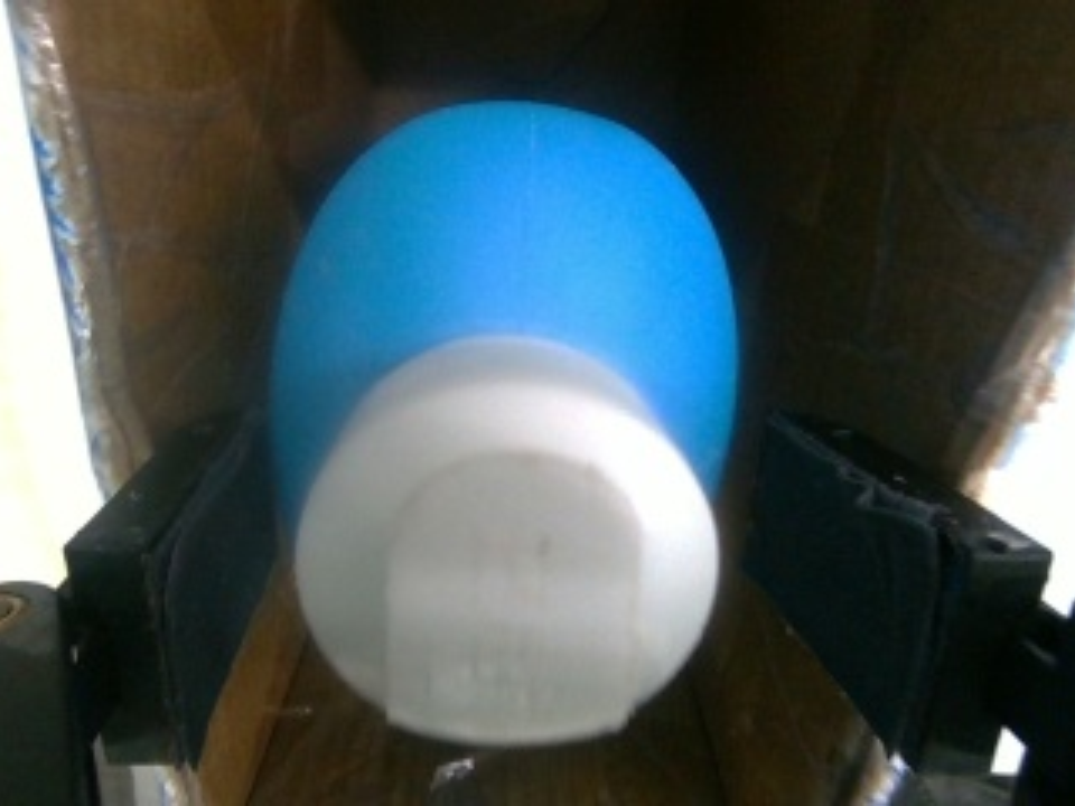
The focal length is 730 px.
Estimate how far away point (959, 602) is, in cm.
6.2
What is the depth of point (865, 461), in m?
0.075
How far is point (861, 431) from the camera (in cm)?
8.6
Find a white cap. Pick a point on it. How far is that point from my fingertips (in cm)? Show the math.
Where the fingertips would meet: pixel (499, 451), depth ≈ 11.4 cm
White cap: pixel (508, 545), depth ≈ 4.7 cm
Forward = object depth - fingertip depth = 4.7 - 11.4 = -6.7 cm
Right of the fingertips ≈ -0.5 cm
Down from the fingertips ≈ 0.2 cm
Total distance = √(forward² + right² + down²) = √((-6.7)² + (-0.5)² + 0.2²) = 6.7 cm
